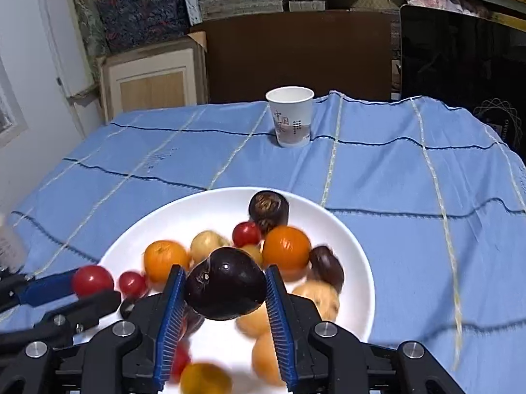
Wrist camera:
- If the tomato at (93, 280) were slid sideways to the farther side edge of the photo, which edge would it reach, right or left?
- Right.
- The tomato at (93, 280) gets reached by a sideways scan starting at the image centre if the scan goes which way, left or right?
- Left.
- A gripper starting at the camera moves straight at a fixed speed. Which of the tomato at (93, 280) or the dark purple fruit at (224, 288) takes more time to reach?
- The tomato.
- Tapping the plate at (362, 280) on its left edge sends it which way, away from the centre or toward the centre of the image?
- Away from the centre.
- Leaving out the nearer of the dark purple fruit at (224, 288) and the tomato at (93, 280) to the camera, is the dark purple fruit at (224, 288) the one left?
- No.
- Which edge of the photo, right or left, is the plate at (362, 280) farther from?
- Left.
